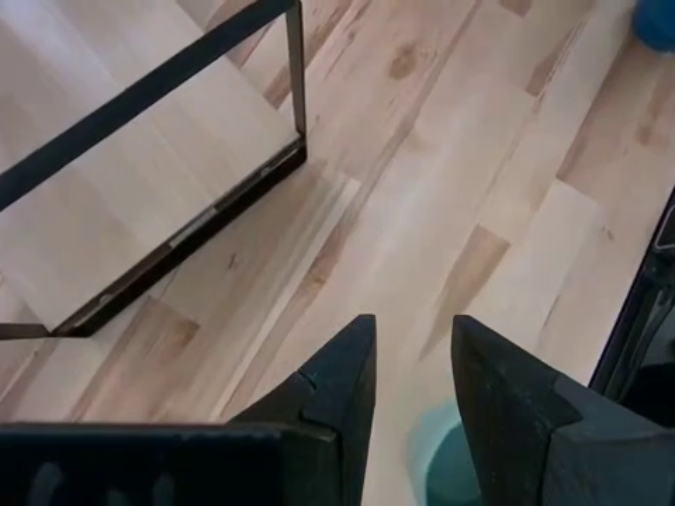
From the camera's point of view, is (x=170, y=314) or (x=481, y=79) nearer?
(x=170, y=314)

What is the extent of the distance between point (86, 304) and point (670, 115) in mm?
478

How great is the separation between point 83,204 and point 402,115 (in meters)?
0.238

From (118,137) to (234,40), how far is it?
0.170 meters

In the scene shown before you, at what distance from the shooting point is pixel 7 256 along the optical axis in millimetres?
296

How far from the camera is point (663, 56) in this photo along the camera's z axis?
0.384 m

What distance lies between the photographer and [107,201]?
30.4cm

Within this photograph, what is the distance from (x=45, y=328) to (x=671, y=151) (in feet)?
1.604

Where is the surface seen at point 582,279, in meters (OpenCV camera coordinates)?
(0.195, 0.021, 0.344)

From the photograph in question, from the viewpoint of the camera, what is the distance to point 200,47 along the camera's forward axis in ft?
0.580

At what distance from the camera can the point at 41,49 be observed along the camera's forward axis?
32.4 centimetres

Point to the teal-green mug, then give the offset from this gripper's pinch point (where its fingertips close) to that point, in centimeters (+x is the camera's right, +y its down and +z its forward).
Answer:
[435, 450], offset (3.1, 8.3, 12.4)

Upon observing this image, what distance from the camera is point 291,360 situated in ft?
1.085

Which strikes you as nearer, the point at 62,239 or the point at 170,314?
the point at 62,239

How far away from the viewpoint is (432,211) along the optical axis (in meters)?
0.353

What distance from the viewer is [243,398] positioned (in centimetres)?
32.5

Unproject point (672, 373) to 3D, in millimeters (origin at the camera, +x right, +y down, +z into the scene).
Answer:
(784, 281, 987)

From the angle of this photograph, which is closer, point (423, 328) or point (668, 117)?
point (423, 328)
